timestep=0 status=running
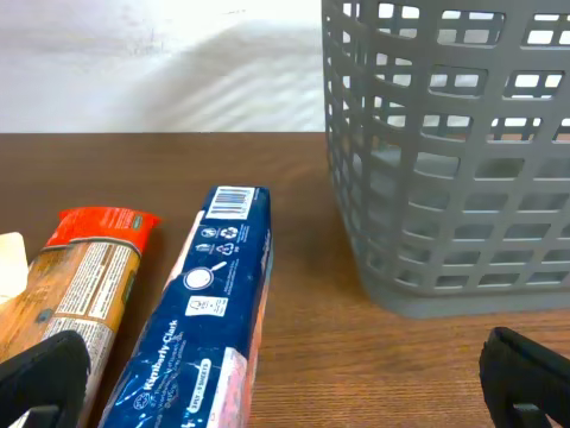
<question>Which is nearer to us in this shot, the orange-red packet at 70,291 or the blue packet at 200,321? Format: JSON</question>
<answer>{"value": "blue packet"}</answer>
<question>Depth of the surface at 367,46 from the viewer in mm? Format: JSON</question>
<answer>{"value_mm": 203}</answer>
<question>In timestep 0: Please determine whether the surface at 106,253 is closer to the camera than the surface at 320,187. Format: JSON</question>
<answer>{"value": true}</answer>
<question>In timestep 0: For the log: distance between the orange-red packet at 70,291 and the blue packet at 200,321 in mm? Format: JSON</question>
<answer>{"value_mm": 127}</answer>
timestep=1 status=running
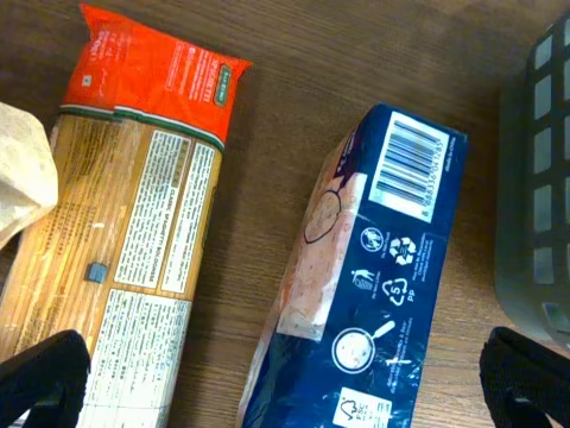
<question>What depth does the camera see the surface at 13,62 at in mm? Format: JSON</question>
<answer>{"value_mm": 221}</answer>
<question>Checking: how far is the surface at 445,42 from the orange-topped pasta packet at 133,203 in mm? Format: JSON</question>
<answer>{"value_mm": 257}</answer>
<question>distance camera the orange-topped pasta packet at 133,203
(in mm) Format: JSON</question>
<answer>{"value_mm": 182}</answer>
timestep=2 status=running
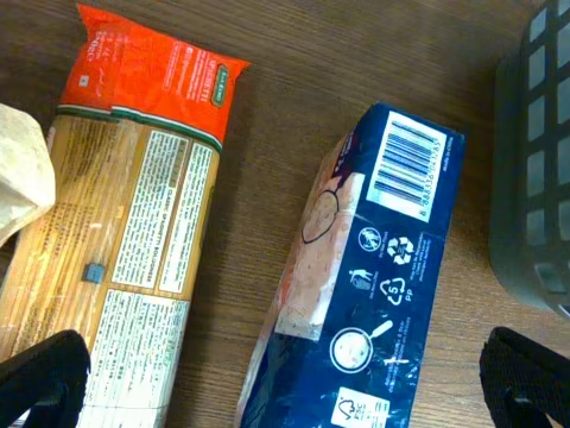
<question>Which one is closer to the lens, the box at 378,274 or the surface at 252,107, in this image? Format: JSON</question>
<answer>{"value": "box at 378,274"}</answer>
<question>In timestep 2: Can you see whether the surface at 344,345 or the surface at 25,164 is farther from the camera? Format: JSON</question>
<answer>{"value": "surface at 25,164"}</answer>
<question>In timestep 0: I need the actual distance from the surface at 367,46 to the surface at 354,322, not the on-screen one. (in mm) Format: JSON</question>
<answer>{"value_mm": 199}</answer>
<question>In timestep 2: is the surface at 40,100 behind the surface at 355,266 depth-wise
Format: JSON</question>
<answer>{"value": true}</answer>
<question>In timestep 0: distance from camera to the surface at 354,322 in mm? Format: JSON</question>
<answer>{"value_mm": 300}</answer>
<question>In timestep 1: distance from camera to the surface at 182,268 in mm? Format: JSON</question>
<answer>{"value_mm": 185}</answer>
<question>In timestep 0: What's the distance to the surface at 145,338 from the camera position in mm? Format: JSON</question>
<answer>{"value_mm": 204}</answer>
